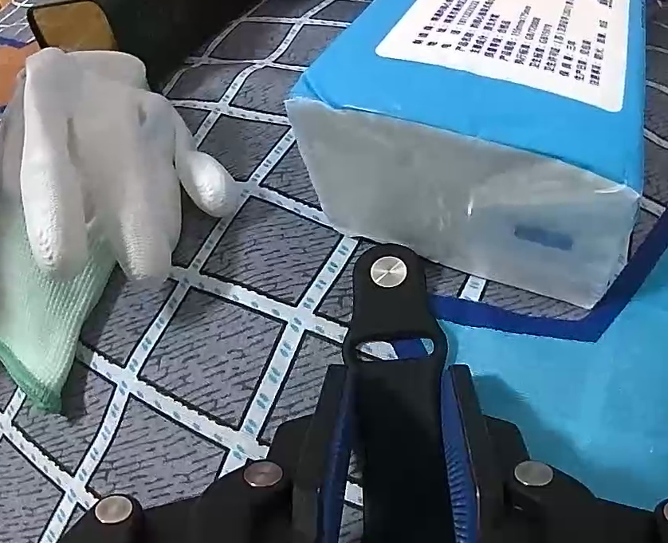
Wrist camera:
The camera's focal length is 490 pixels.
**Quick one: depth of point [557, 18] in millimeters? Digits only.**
118

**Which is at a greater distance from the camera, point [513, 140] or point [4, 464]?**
point [4, 464]

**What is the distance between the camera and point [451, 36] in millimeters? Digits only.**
117

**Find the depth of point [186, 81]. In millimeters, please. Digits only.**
227

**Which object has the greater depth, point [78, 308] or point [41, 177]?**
point [78, 308]

